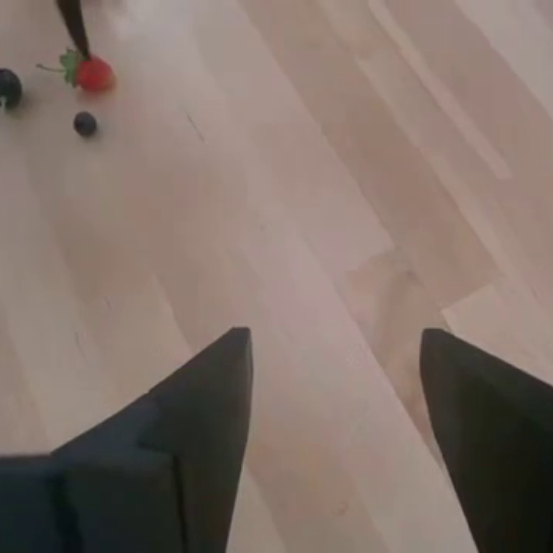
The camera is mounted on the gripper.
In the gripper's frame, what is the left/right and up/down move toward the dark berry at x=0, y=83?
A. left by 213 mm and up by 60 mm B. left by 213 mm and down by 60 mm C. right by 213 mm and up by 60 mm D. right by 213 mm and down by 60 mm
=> A. left by 213 mm and up by 60 mm
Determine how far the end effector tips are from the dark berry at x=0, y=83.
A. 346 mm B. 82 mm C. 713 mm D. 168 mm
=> A. 346 mm
